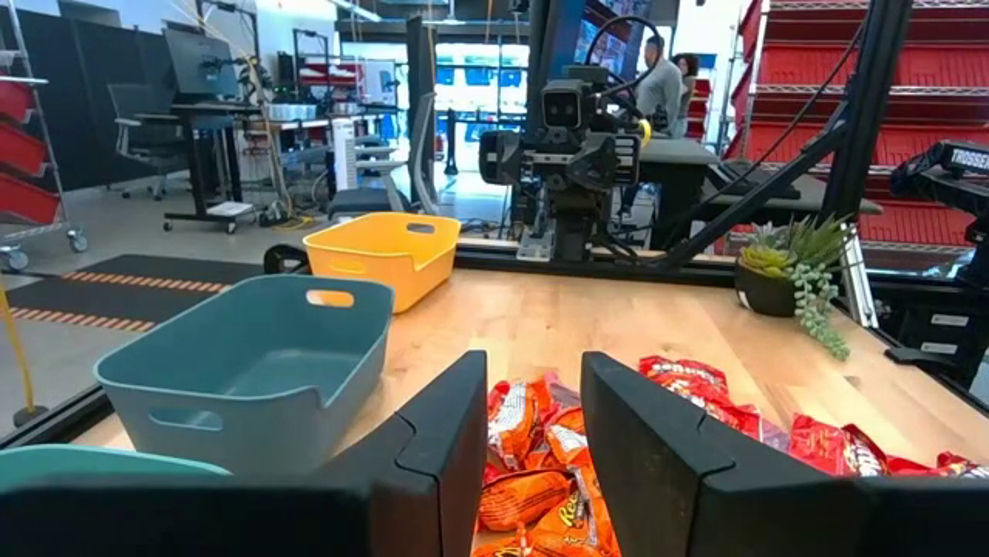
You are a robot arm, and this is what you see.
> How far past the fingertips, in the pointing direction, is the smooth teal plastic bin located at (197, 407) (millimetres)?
143
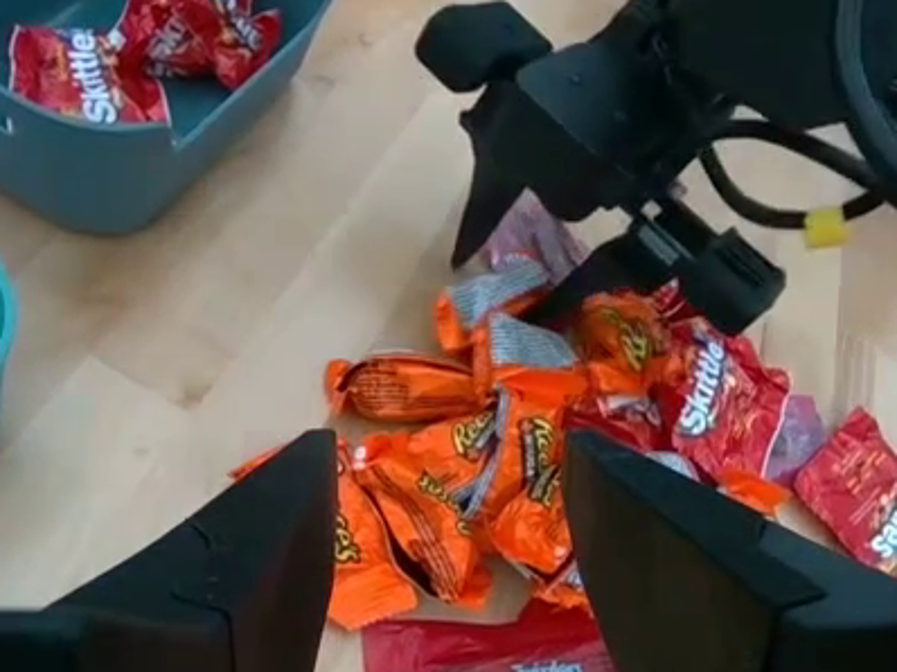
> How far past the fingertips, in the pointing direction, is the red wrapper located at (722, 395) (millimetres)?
224
